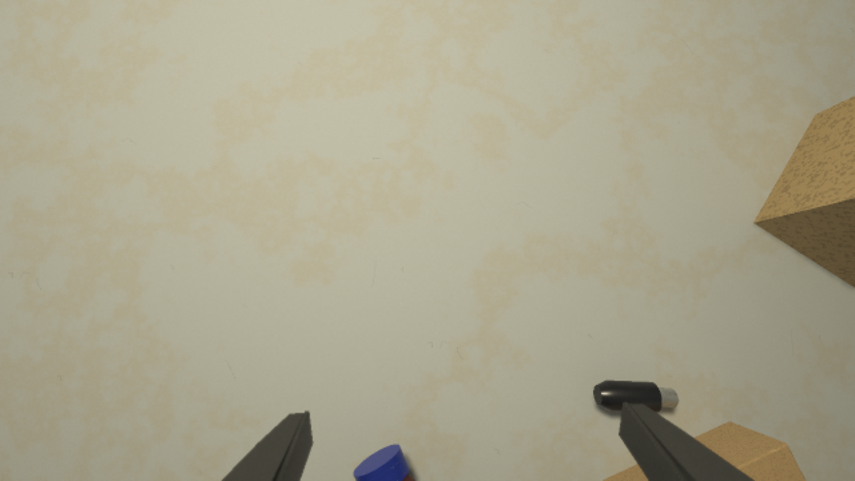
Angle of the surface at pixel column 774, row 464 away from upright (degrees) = 90°
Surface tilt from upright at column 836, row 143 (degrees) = 0°
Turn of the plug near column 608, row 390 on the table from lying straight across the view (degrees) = 2°
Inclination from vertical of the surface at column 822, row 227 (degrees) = 0°
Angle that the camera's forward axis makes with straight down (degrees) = 9°
